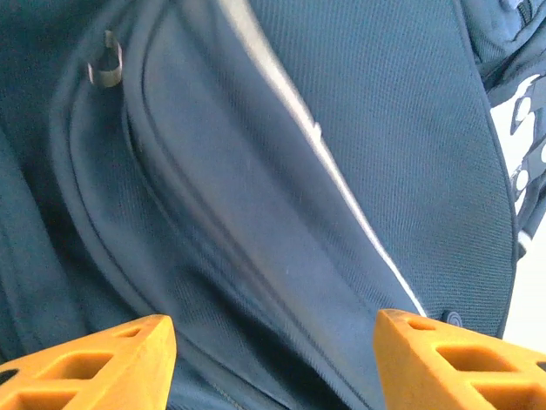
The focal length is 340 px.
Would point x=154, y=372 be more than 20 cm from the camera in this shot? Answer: no
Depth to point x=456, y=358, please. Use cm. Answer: 7.3 cm
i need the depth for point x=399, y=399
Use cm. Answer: 7.9 cm
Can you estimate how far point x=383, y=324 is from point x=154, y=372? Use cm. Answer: 5.8 cm
